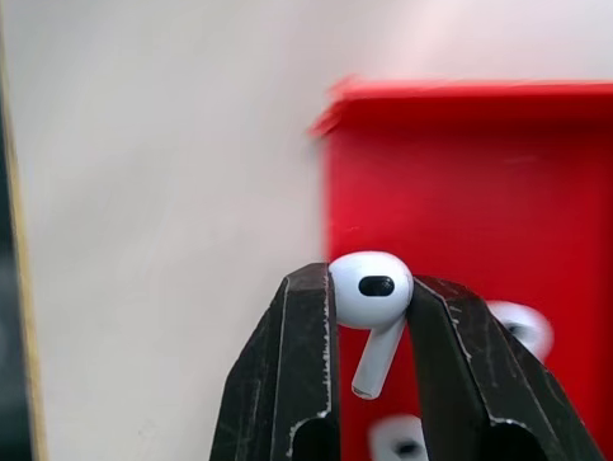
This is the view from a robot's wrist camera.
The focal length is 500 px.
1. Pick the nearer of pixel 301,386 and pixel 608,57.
Should be pixel 301,386.
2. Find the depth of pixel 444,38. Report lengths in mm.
About 111 mm from the camera.
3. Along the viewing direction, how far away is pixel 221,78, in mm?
Roughly 115 mm.
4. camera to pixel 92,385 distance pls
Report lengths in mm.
121 mm or so.
